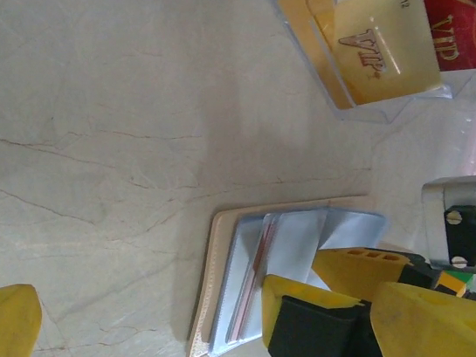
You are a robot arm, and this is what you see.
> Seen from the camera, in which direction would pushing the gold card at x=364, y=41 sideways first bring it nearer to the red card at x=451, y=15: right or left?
Right.
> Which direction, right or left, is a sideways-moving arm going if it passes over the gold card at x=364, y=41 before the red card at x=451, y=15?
Right.
